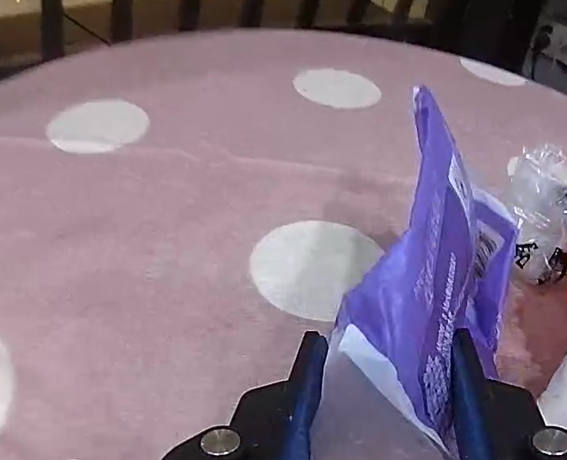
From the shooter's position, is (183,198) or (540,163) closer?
(540,163)

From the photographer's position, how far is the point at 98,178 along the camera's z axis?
0.291 m

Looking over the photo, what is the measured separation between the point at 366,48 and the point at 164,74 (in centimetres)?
20.4

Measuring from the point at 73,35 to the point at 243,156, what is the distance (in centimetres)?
75.4

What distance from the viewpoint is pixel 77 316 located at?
8.54 inches

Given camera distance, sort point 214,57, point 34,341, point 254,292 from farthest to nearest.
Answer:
point 214,57, point 254,292, point 34,341

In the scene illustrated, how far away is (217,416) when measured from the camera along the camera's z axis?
19.0 cm

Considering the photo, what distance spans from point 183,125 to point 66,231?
120mm

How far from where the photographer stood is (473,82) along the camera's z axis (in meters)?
0.453

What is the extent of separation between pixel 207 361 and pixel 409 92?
30.3 centimetres

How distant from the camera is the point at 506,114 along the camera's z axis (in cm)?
41.5

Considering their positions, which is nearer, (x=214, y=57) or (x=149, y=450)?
(x=149, y=450)

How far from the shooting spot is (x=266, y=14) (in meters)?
1.062

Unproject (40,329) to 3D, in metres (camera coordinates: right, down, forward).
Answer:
(-0.109, 0.043, 0.209)

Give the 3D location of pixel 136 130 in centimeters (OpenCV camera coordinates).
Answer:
(-10.0, -6.4, 33.1)

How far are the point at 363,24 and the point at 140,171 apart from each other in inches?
40.78

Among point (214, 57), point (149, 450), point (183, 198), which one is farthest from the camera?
point (214, 57)

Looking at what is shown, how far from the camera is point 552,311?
9.58 inches

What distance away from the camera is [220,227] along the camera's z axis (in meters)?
0.270

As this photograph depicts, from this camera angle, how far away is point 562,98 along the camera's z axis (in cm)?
46.1

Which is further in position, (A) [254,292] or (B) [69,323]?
(A) [254,292]

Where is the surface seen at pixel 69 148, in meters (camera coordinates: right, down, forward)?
(-0.139, -0.050, 0.309)

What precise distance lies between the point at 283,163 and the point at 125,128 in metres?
0.111
